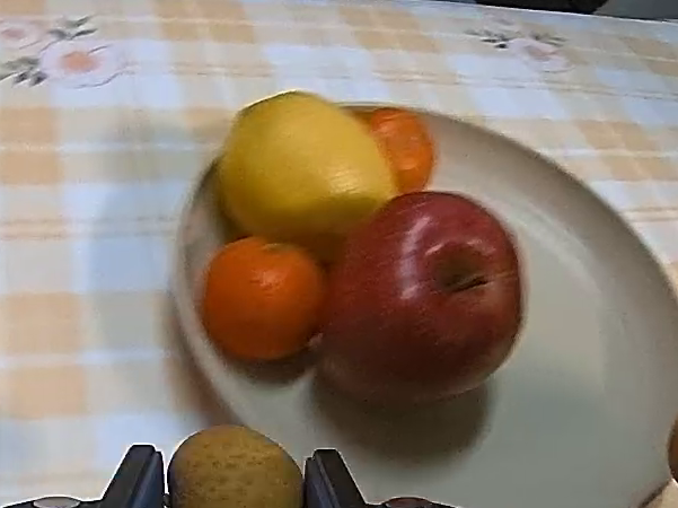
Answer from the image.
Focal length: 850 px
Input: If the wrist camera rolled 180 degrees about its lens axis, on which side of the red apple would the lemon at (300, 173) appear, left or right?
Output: Right
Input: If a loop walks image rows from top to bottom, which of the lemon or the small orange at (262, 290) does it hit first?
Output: The lemon
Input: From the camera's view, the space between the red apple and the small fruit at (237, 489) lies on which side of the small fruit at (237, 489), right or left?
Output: Right
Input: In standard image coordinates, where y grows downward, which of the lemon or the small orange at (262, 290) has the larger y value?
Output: The small orange
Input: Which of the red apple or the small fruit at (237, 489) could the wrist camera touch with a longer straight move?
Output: The red apple
